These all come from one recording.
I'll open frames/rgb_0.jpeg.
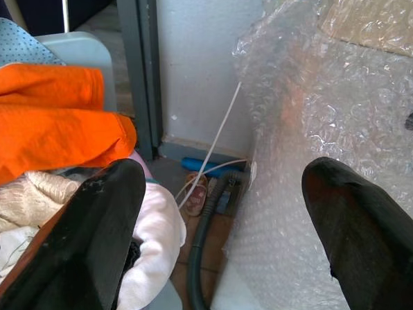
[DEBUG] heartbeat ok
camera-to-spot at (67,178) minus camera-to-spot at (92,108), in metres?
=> -0.089 m.
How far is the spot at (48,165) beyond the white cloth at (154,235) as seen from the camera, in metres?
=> Looks like 0.037 m.
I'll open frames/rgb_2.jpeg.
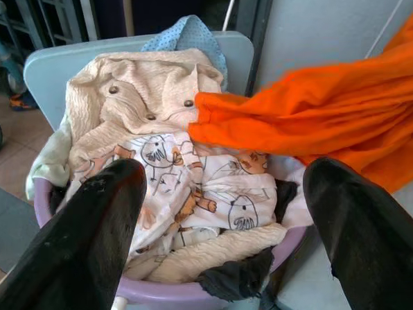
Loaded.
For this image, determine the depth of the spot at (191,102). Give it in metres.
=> It's roughly 0.402 m from the lens.
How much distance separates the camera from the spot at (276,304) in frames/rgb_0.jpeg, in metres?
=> 0.294 m or so.
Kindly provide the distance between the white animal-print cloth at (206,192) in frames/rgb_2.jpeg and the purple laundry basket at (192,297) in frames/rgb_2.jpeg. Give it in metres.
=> Estimated: 0.109 m.
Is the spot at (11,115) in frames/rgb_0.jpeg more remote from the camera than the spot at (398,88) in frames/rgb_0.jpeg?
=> Yep
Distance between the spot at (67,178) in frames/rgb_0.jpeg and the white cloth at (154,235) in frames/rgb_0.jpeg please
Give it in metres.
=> I'd say 0.124 m.
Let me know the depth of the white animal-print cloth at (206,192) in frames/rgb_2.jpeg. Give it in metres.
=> Around 0.313 m.
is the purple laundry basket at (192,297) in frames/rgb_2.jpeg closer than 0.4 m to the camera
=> Yep
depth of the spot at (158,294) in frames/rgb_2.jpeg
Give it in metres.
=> Somewhere near 0.239 m.
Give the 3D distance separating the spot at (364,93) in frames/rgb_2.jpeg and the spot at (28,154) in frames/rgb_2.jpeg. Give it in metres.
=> Close to 1.148 m.
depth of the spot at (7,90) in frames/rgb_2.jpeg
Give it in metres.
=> The depth is 1.211 m.
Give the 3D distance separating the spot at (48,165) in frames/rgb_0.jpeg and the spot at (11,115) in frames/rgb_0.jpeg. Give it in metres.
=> They're about 0.056 m apart.
